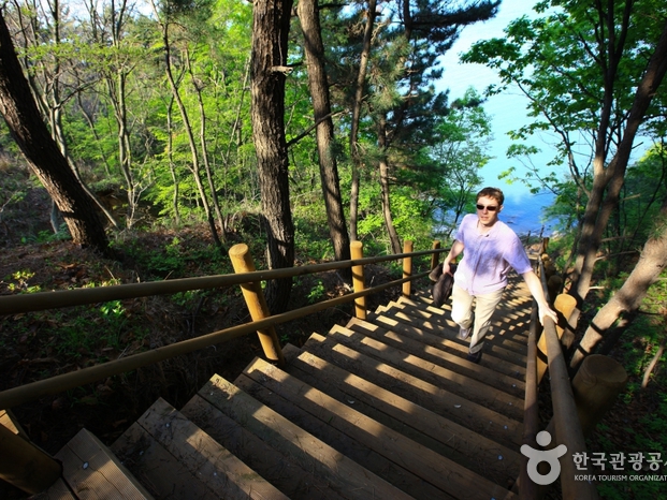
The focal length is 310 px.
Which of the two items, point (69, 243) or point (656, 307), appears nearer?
point (69, 243)

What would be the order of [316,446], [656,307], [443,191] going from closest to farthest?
[316,446] < [656,307] < [443,191]

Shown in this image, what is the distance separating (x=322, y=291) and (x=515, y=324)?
3.40 metres

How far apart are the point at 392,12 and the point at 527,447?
9965mm

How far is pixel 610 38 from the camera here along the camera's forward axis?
5409 mm

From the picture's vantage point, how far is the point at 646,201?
42.5ft

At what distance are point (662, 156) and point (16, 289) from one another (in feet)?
45.6

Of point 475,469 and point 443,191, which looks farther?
point 443,191

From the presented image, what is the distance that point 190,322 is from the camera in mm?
4284

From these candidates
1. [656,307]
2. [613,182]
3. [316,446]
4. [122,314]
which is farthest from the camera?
[656,307]

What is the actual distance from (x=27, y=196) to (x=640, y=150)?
25565mm

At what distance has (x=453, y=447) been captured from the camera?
200 centimetres

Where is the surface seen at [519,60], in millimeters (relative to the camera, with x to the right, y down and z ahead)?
(4515, -4624, 7657)

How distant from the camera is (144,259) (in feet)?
17.5

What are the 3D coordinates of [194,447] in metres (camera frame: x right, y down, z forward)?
(-0.77, 1.10, 1.68)

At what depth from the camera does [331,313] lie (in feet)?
19.6

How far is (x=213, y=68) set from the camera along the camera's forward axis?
387 inches

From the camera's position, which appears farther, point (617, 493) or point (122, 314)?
point (617, 493)

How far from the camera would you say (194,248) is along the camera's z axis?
6294mm

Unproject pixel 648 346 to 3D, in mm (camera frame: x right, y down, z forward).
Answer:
(7648, 2342, 7776)

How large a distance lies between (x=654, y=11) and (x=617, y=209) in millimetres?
5945

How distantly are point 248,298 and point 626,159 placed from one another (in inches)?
271

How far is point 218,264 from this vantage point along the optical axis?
5.99 metres
